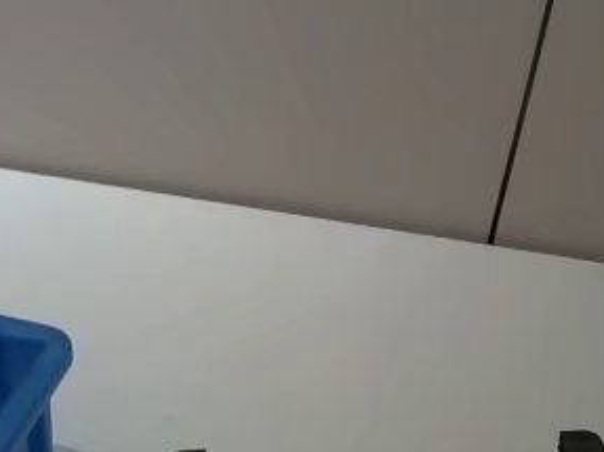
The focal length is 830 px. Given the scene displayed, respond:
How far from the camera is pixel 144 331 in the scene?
0.451m

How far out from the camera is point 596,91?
0.521m

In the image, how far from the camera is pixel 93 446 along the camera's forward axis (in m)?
0.374

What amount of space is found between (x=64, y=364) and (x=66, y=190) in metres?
0.274

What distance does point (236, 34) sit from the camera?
53.7 cm

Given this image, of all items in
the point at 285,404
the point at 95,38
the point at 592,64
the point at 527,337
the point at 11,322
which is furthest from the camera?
the point at 95,38

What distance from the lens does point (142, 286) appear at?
1.590 feet

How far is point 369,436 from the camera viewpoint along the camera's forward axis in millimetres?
397

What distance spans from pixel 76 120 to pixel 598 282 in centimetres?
37.0

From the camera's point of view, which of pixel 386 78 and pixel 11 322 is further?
pixel 386 78

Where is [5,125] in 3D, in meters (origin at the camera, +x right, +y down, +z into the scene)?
(-0.203, -0.069, 0.588)

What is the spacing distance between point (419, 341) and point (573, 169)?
17.6 centimetres

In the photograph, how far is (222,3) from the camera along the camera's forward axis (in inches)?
20.80

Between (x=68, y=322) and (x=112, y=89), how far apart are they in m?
0.184

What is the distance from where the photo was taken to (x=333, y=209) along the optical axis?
58.6cm

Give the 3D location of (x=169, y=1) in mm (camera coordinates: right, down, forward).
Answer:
(-82, -141, 532)

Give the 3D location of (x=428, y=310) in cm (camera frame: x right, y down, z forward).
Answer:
(7.6, 5.1, 49.4)

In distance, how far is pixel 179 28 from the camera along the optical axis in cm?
53.9

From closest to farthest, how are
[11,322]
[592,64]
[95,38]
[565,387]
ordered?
1. [11,322]
2. [565,387]
3. [592,64]
4. [95,38]

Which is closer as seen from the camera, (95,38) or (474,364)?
(474,364)

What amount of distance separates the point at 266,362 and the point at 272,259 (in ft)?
0.327

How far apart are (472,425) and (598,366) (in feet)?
0.332

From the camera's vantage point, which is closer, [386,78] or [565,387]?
[565,387]
